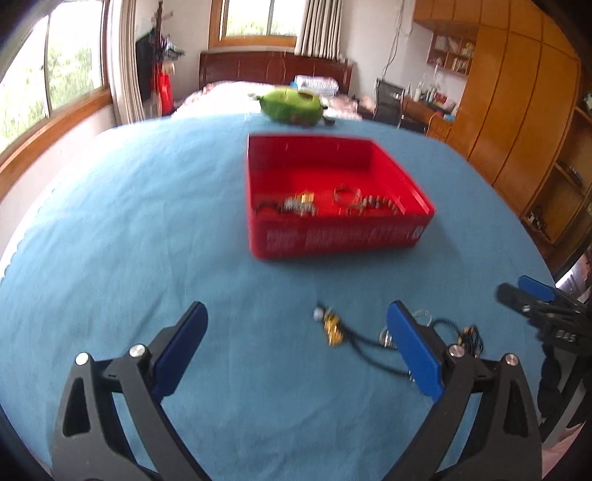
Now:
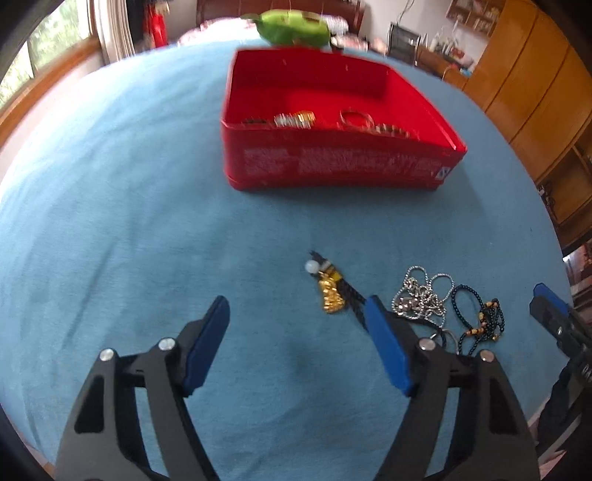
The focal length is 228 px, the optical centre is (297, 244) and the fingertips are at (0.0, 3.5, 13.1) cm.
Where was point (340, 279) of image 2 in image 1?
[339, 321]
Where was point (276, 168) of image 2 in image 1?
[289, 245]
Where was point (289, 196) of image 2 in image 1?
[298, 264]
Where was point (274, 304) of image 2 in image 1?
[292, 341]
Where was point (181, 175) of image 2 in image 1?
[213, 247]
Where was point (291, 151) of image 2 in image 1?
[299, 232]
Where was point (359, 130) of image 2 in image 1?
[348, 210]
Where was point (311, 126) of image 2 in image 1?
[312, 207]
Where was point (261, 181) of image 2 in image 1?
[278, 254]
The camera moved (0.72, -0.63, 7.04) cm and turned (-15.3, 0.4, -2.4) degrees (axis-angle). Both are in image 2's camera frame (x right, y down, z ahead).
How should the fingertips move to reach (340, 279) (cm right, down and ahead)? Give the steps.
Match in image 1: (339, 321)
Lens distortion: too large to triangulate
Depth by eye ≈ 16.9 cm
Right of the camera ≈ 3.3 cm
Down from the camera ≈ 2.7 cm
From the fingertips = (right, down, depth) - fingertips = (3.3, 2.7, 16.9) - (0.0, 3.5, 13.1) = (3.3, -0.8, 3.8) cm
Would closing now pinch that exact spot? no
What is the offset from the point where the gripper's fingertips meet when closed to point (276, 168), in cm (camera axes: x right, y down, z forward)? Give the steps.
Match in image 1: (289, 245)
Lens distortion: too large to triangulate
Depth by eye ≈ 17.8 cm
Right of the camera ≈ -1.7 cm
Down from the camera ≈ -6.1 cm
From the fingertips = (right, down, depth) - fingertips = (-1.7, -6.1, 17.8) - (0.0, 3.5, 13.1) = (-1.7, -9.6, 4.7) cm
Would closing now pinch that exact spot? no
